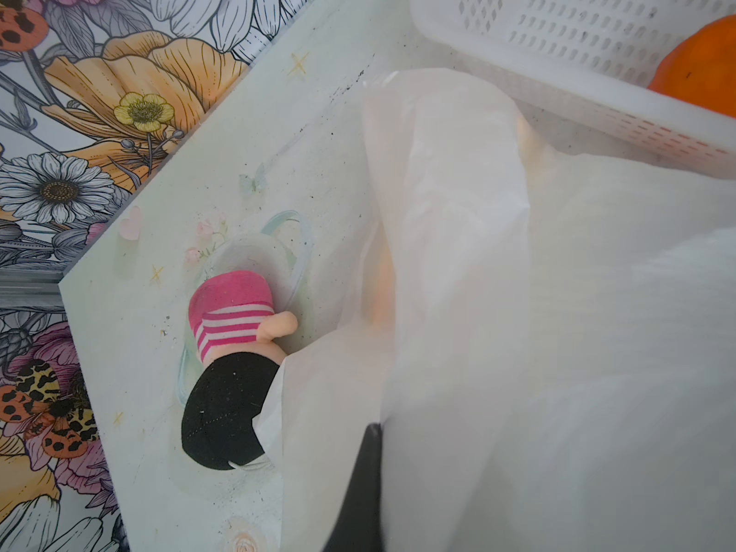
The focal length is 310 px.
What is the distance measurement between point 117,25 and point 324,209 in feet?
0.93

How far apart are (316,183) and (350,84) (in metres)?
0.11

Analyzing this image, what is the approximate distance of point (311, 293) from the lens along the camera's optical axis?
1.156 feet

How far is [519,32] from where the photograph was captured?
27.5 cm

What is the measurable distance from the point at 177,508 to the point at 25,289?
1.392ft

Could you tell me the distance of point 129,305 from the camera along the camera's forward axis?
471mm

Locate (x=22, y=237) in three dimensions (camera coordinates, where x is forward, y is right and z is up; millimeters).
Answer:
(488, -513, 54)

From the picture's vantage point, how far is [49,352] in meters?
0.53

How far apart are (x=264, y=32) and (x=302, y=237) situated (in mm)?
273

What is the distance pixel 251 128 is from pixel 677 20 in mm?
436

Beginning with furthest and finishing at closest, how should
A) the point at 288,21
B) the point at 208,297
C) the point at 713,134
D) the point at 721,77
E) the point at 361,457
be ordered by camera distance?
the point at 288,21
the point at 208,297
the point at 721,77
the point at 713,134
the point at 361,457

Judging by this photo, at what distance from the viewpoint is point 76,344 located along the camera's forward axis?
1.681ft

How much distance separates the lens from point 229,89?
1.463 feet

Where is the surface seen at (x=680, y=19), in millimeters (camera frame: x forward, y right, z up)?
(229, 252, 193)

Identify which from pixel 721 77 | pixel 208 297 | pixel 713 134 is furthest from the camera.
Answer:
pixel 208 297

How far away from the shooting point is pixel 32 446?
1.503 ft

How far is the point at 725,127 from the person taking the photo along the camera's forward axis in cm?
14.3

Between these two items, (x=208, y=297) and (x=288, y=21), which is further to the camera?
(x=288, y=21)

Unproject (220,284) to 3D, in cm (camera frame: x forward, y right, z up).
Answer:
(33.3, -15.3, -0.7)

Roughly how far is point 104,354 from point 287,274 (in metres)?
0.34

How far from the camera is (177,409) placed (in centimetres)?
42.0

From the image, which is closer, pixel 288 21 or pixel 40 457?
pixel 288 21

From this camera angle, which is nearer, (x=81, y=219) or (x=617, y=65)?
(x=617, y=65)
